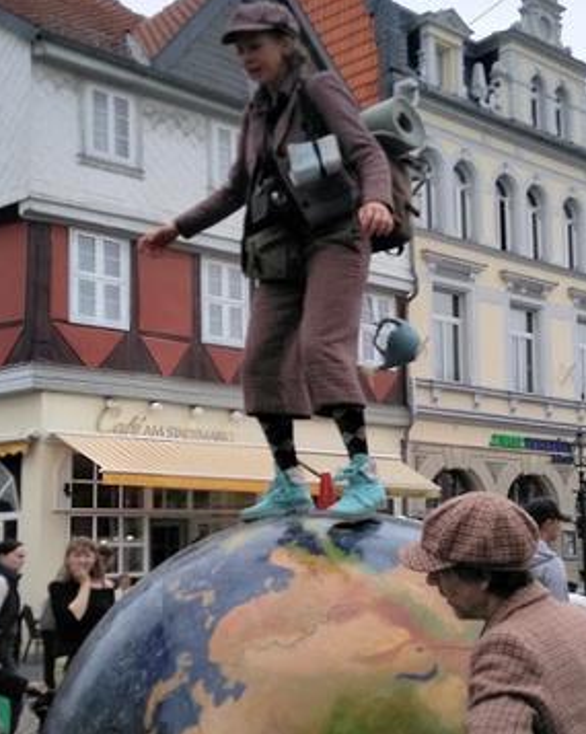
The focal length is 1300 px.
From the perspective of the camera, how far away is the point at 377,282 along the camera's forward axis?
87.9 feet

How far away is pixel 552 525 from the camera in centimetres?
737

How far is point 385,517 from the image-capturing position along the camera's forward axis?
13.3ft

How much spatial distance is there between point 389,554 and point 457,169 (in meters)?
25.9

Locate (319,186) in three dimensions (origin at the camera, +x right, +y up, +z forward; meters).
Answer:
(0.10, 0.63, 4.59)

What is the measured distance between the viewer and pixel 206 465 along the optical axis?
21741mm

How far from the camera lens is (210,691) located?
135 inches

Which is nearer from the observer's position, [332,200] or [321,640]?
[321,640]

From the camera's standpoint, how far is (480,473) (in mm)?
27970

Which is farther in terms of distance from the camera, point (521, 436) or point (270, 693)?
point (521, 436)

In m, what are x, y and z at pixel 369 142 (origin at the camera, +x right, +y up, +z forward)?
(0.27, 0.79, 4.59)

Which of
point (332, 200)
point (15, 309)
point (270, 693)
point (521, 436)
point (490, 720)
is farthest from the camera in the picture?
point (521, 436)

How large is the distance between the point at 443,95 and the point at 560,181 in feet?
15.7

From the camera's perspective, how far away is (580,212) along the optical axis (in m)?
32.0

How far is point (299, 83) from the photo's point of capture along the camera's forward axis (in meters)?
4.72

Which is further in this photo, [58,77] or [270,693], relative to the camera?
[58,77]

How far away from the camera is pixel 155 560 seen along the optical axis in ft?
73.4

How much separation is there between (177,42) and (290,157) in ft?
65.3

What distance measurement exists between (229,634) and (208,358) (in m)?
19.8

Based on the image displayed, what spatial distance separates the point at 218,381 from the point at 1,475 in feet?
13.9

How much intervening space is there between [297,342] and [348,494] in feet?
2.36

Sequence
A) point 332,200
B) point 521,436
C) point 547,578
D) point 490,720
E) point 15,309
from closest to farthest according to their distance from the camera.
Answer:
point 490,720 < point 332,200 < point 547,578 < point 15,309 < point 521,436

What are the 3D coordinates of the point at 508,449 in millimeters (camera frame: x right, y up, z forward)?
(4794, -1823, 28526)
